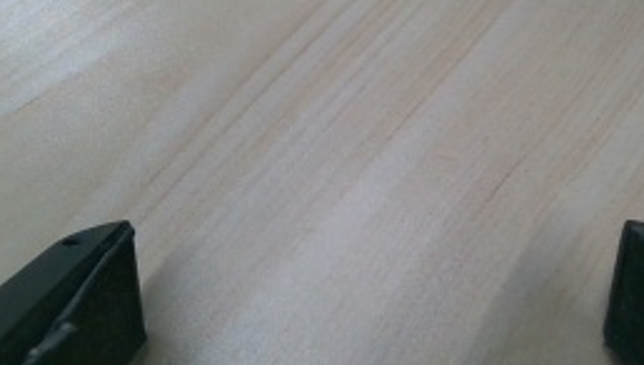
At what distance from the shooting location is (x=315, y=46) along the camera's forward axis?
13.8 cm

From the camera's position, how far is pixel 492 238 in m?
0.112

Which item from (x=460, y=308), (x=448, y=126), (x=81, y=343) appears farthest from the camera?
(x=448, y=126)

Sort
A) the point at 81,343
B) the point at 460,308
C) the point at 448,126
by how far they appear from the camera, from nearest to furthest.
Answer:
the point at 81,343 → the point at 460,308 → the point at 448,126

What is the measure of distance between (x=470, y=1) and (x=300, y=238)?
8.0 centimetres

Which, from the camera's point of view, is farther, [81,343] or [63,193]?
[63,193]

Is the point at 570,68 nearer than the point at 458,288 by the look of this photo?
No

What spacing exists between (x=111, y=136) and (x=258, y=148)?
34mm

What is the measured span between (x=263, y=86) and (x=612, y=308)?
8.8 cm

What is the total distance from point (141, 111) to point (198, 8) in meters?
0.034

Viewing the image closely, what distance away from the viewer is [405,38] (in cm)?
13.9

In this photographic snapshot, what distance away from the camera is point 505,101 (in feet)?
0.425

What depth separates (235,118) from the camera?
0.418ft

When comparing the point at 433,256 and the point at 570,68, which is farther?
the point at 570,68

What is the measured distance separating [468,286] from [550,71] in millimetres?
61

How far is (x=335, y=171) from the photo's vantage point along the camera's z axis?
120 millimetres

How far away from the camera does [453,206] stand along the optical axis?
116 mm

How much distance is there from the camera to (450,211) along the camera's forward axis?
116mm

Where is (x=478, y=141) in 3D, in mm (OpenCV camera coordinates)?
(35, -9, 124)

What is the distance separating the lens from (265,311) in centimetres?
10.5

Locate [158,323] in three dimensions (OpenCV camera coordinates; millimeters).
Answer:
(-32, 28, 104)

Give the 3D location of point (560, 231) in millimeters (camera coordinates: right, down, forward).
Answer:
(50, 10, 113)
